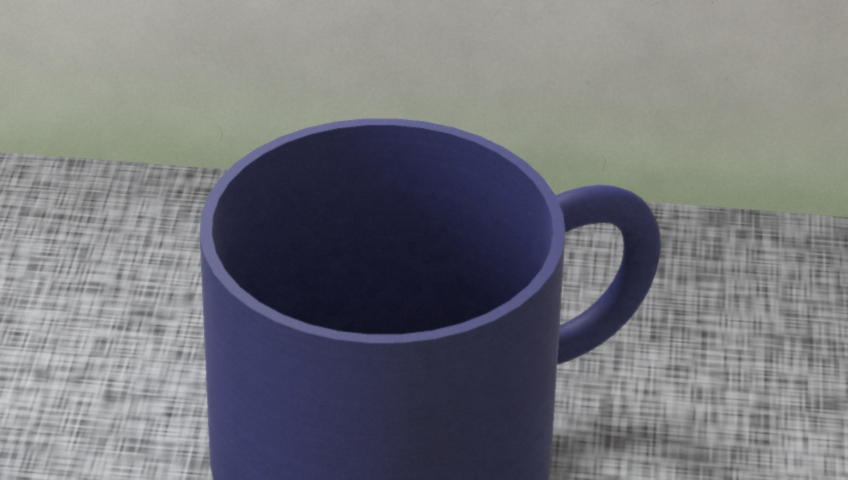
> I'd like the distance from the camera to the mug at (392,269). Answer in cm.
around 72.4 cm
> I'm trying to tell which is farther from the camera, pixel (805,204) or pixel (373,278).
pixel (805,204)
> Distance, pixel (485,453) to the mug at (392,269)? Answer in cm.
around 8.3 cm
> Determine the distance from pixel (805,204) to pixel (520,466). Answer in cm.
around 20.7 cm
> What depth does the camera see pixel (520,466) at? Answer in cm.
around 67.3 cm
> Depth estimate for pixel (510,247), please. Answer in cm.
around 69.8 cm
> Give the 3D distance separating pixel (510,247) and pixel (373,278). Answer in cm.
around 4.6 cm
